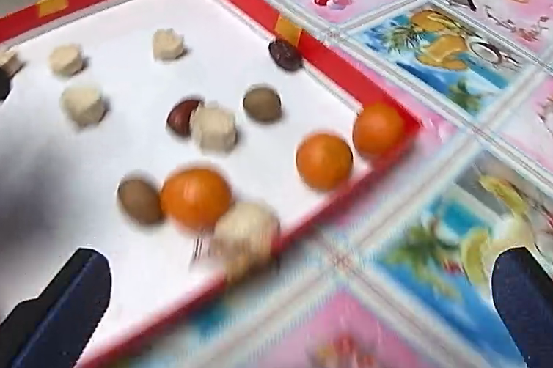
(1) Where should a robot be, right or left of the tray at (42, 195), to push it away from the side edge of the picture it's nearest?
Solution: left
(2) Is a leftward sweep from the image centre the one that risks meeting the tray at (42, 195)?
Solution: yes
